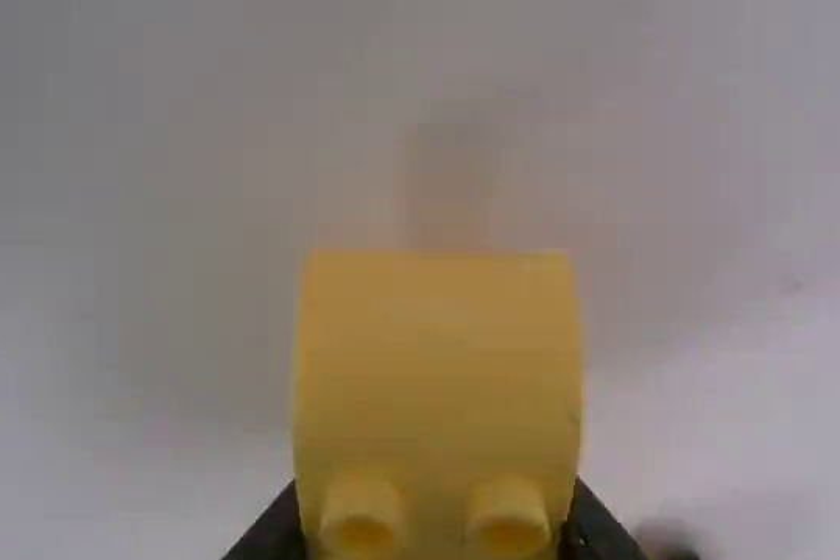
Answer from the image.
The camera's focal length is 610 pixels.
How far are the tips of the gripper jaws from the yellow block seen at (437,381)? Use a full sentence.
The yellow block seen at (437,381) sits 1.5 inches from the gripper's fingertips.
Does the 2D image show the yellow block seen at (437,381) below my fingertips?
No.
